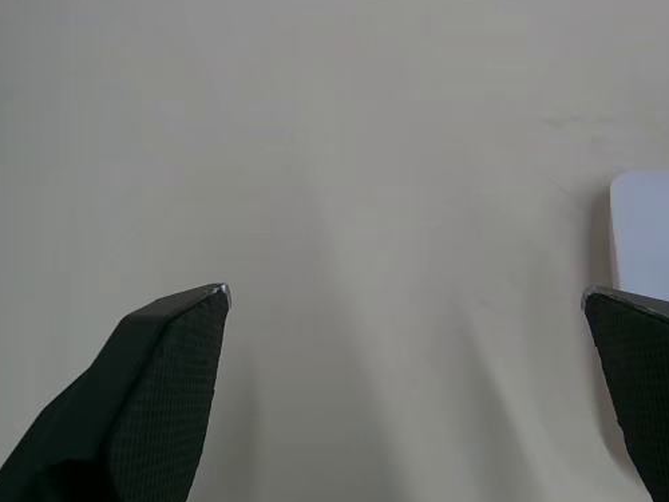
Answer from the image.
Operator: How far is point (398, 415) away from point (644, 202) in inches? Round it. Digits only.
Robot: 4
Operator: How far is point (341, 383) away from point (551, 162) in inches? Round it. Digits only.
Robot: 5
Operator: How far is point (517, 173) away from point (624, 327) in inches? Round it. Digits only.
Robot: 5
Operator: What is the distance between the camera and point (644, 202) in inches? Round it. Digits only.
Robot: 7
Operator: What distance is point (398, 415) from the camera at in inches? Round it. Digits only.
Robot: 6
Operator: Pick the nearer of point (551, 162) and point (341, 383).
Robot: point (341, 383)
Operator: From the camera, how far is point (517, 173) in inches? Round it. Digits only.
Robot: 8
